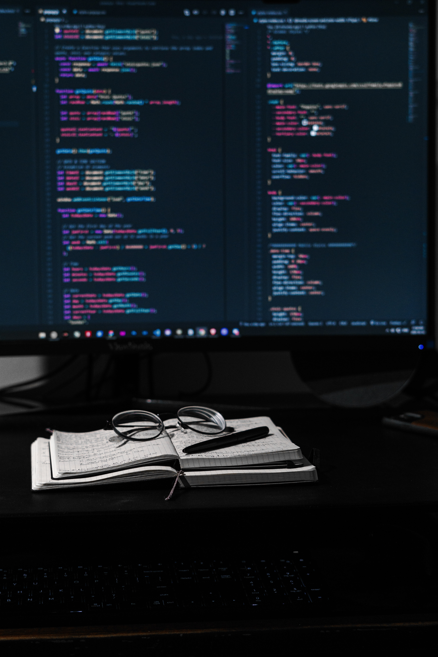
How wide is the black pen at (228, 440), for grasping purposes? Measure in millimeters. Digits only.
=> 11
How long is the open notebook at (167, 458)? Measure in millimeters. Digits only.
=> 271
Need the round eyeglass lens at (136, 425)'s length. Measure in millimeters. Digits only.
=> 54
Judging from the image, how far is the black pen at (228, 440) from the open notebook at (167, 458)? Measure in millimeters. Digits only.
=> 74
